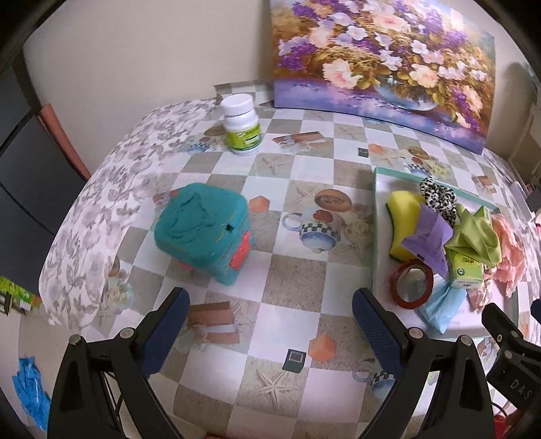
the teal soft cube seen at [203, 233] depth estimate: 17.1 centimetres.
nearest pick (the spot at [206, 61], the teal-rimmed white tray seen at [378, 236]): The teal-rimmed white tray seen at [378, 236].
distance from the teal soft cube seen at [203, 233] to the yellow sponge seen at [399, 216]: 22.7 centimetres.
the white pill bottle seen at [240, 125] distance from lens: 29.0 centimetres.
farther object (the spot at [324, 158] | the yellow sponge seen at [399, 216]): The spot at [324, 158].
depth at the spot at [189, 177]: 33.9 centimetres.
